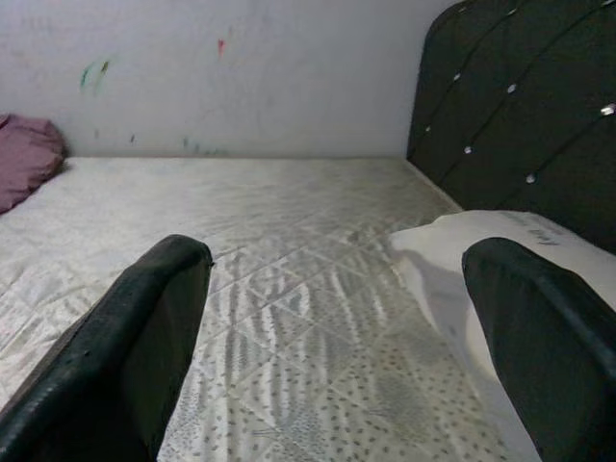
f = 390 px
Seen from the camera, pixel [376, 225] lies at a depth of 1002 millimeters.
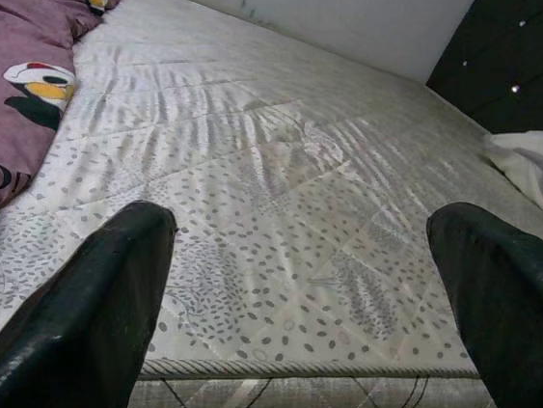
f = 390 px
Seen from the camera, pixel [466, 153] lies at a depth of 981 millimeters.
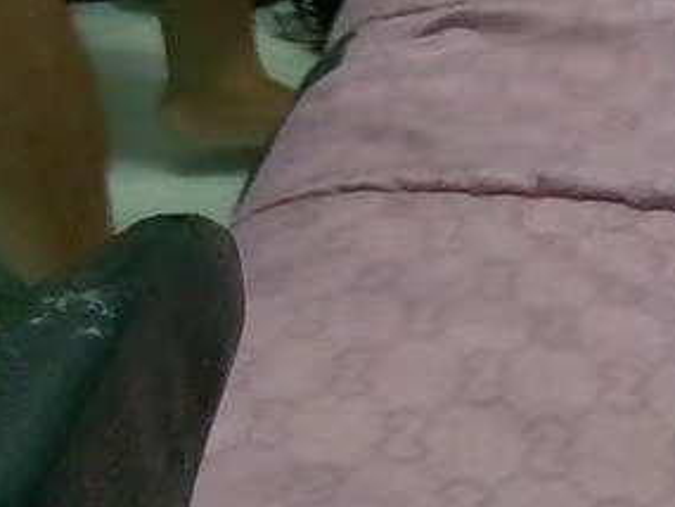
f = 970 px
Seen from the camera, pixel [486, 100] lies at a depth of 330 millimeters.
